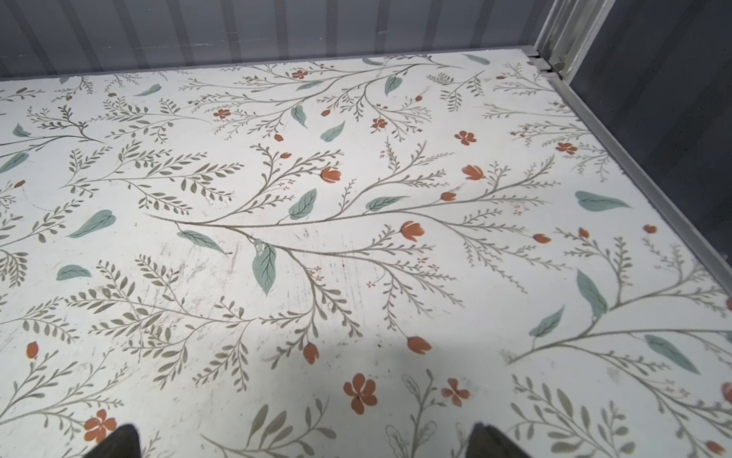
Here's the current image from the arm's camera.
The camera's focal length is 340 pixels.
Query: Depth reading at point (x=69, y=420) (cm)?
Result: 13.5 cm
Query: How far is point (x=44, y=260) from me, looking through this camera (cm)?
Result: 18.6 cm
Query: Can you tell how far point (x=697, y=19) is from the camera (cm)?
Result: 31.7 cm
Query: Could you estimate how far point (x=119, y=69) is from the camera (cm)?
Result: 37.6 cm
